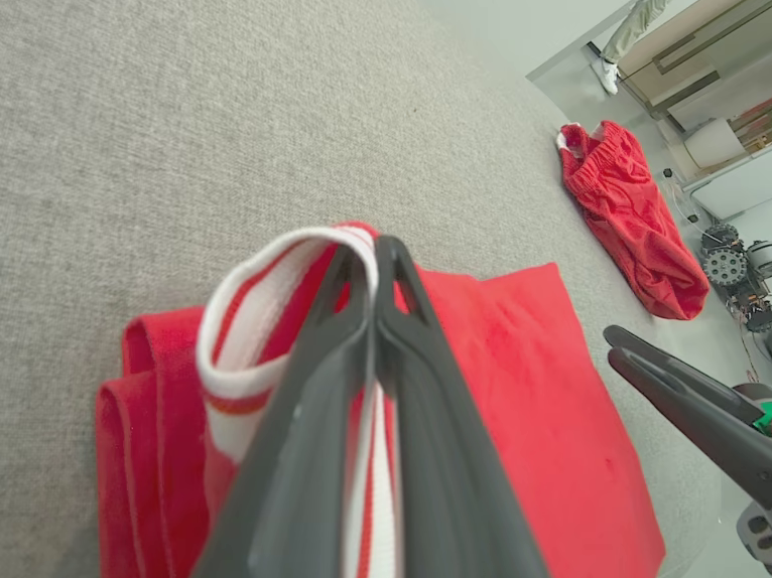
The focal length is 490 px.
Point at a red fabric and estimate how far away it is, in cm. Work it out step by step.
Position in the image: (611, 186)
Opposite edges: (597, 237), (664, 203)
Apparent size = √((664 − 597)² + (237 − 203)²) = 75 px
Real size ≈ 6.2 cm
Distance from the camera = focal length × real size / apparent size = 490 × 6.2 / 75 = 40.5 cm
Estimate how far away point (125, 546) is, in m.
0.105
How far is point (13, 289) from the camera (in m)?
0.109
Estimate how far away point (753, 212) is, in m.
2.687
